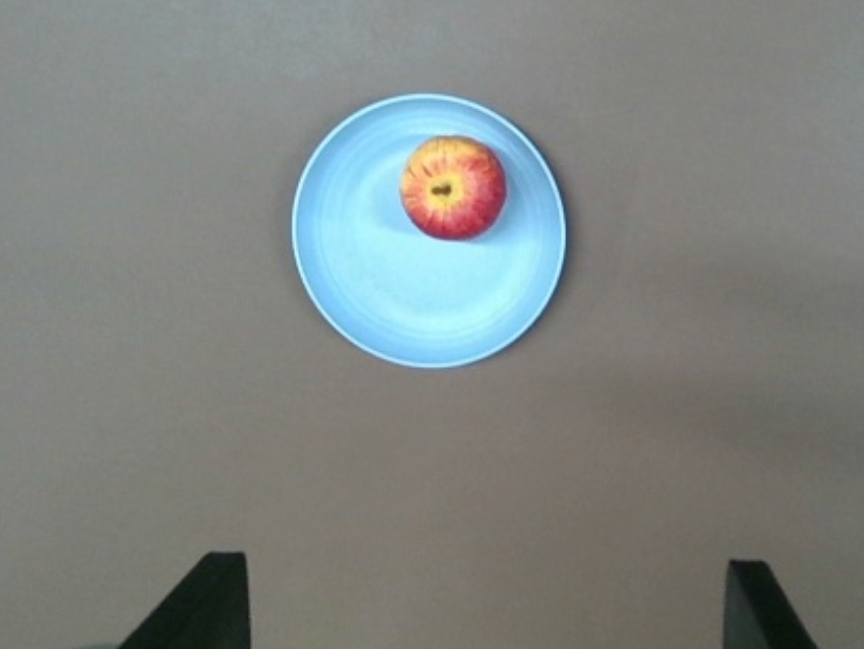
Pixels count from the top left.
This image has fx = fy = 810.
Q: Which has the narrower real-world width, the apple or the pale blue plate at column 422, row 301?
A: The apple
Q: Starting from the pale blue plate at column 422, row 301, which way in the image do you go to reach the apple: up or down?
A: Up
